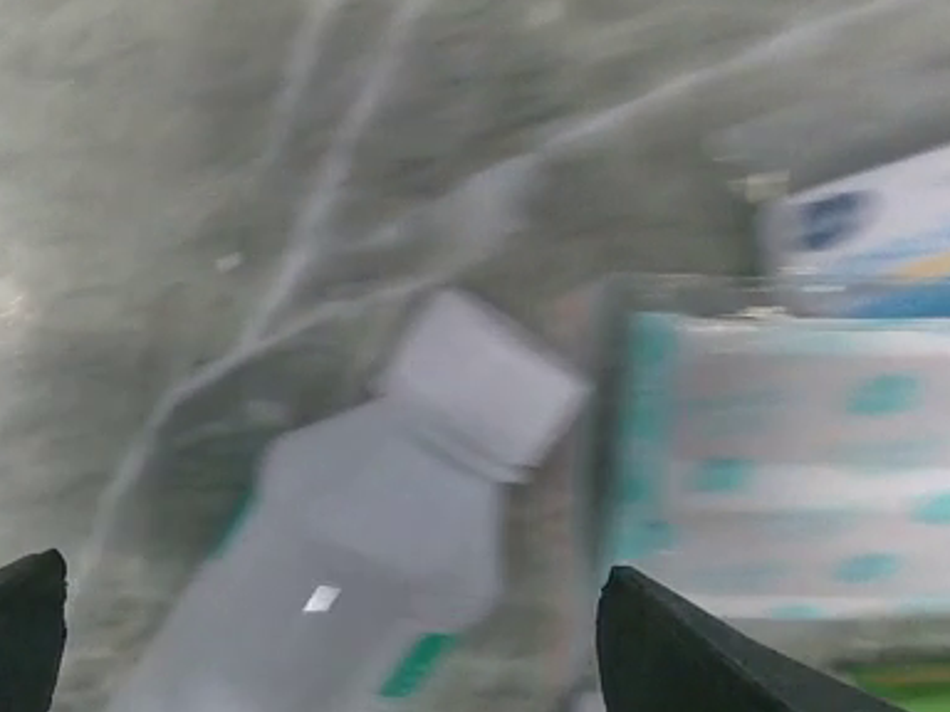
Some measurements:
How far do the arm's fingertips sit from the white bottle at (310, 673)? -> 17mm from the fingertips.
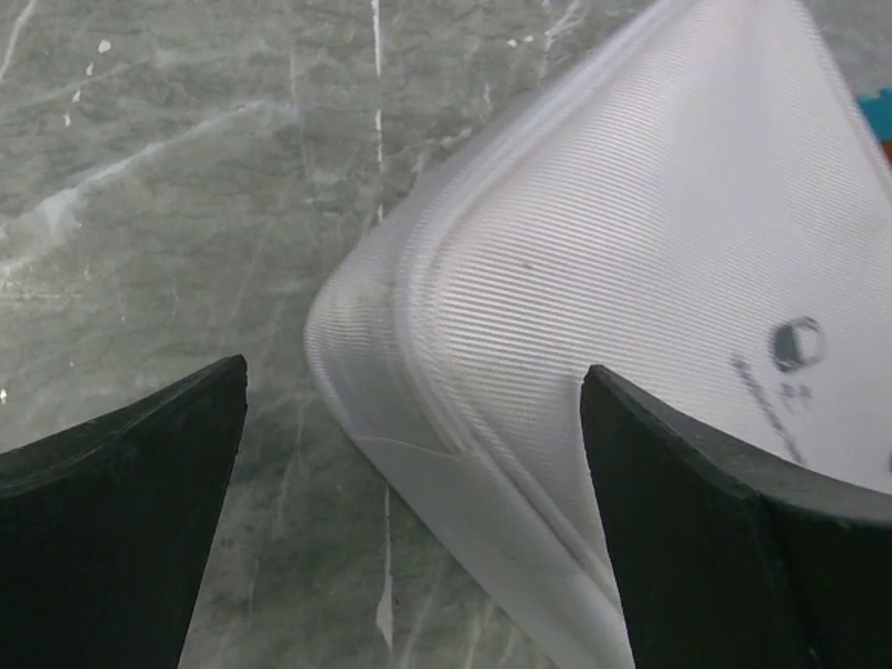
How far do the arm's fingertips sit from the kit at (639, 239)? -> 82mm from the fingertips.
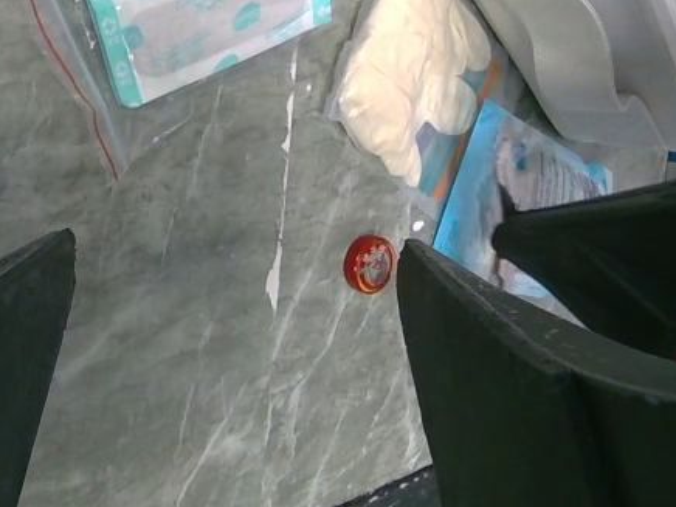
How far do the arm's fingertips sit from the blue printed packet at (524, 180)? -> 234mm from the fingertips.
